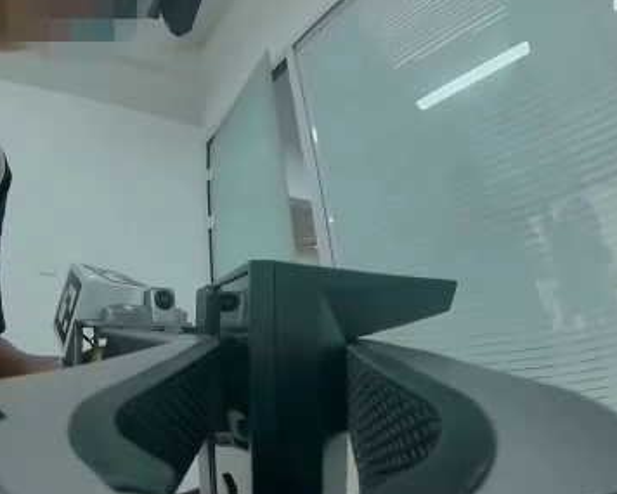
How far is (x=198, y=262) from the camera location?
1.512 m

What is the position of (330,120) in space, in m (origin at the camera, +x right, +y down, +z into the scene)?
(0.086, -0.451, 0.872)

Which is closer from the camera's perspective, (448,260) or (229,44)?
(448,260)

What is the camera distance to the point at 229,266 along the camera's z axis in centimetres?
131.7

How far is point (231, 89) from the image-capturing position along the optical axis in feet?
4.508

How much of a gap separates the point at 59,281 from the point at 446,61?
72.47 inches

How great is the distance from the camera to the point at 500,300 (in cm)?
54.1

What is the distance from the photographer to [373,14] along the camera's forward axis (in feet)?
2.324

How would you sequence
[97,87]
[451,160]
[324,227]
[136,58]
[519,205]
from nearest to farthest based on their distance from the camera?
[519,205] → [451,160] → [324,227] → [97,87] → [136,58]

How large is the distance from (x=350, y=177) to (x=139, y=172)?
127.7cm

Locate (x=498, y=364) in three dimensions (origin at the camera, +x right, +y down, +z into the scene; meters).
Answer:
(0.441, 0.283, 0.535)

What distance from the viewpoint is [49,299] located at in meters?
0.955

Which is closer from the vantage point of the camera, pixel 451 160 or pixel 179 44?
pixel 451 160

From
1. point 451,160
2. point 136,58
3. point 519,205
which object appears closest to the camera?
point 519,205

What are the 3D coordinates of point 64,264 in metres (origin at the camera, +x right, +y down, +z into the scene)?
(-1.234, 0.134, 1.023)

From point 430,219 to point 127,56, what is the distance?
2.176m

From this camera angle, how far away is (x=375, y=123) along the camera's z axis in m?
0.750

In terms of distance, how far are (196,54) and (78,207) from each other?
159.5 cm

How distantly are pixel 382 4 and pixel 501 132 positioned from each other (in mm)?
631

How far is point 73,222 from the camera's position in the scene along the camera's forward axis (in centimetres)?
107.0

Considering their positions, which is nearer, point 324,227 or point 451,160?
point 451,160

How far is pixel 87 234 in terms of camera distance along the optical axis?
3.658 feet

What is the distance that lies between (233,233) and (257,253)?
299mm
